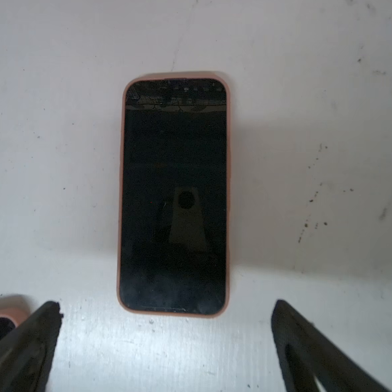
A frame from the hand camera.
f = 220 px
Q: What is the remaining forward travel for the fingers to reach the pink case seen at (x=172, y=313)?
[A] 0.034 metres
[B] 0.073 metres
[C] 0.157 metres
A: A
